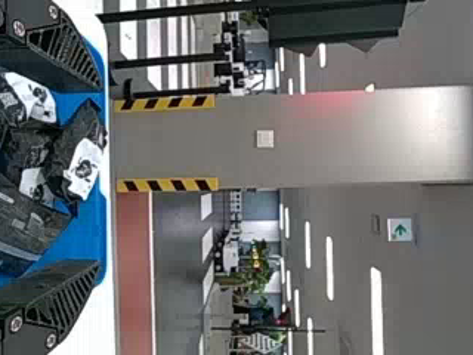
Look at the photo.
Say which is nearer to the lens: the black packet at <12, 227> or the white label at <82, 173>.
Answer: black packet
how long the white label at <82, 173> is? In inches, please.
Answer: 2.6
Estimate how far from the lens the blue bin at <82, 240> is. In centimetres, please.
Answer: 43.7
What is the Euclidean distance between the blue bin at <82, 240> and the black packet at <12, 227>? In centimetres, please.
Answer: 13.8
